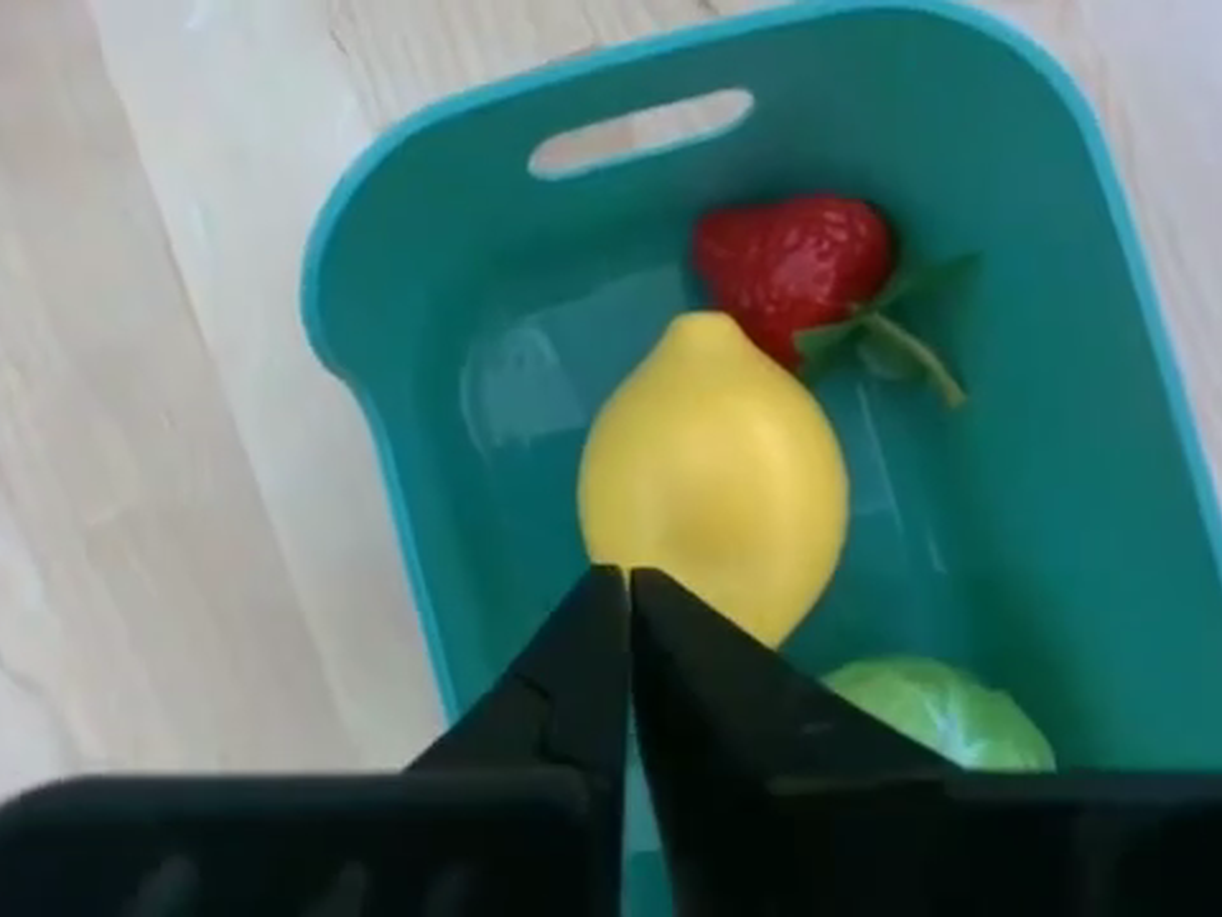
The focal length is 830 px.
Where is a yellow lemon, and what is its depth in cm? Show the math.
Position in the image: (711, 469)
Edge pixels: (601, 409), (843, 527)
Apparent size = √((843 - 601)² + (527 - 409)²) = 269 px
Physical size ≈ 4.1 cm
Distance = focal length · physical size / apparent size = 830 · 4.1 / 269 = 12.7 cm
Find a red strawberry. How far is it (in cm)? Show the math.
Position in the image: (795, 258)
Edge pixels: (747, 207), (850, 313)
Apparent size = √((850 - 747)² + (313 - 207)²) = 148 px
Physical size ≈ 2.5 cm
Distance = focal length · physical size / apparent size = 830 · 2.5 / 148 = 14.0 cm
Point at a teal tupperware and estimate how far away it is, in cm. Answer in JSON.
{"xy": [1039, 569], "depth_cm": 13.3}
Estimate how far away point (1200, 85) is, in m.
0.162
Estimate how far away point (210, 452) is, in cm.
16.4
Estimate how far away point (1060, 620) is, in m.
0.131
